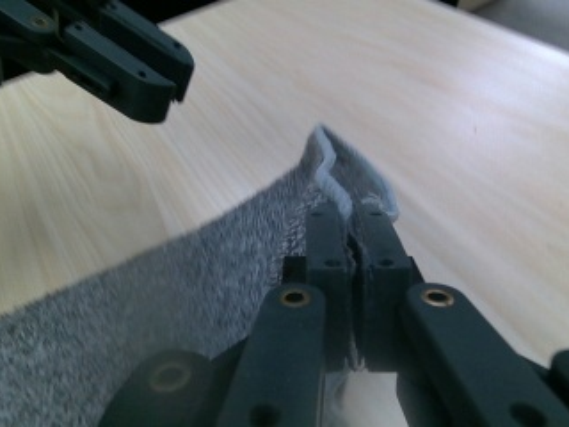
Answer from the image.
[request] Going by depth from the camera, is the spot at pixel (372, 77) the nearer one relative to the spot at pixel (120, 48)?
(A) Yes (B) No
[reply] (B)
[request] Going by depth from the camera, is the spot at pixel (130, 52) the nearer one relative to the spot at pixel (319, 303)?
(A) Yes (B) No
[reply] (B)
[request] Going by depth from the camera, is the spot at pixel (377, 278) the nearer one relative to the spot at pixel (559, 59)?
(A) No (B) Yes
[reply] (B)
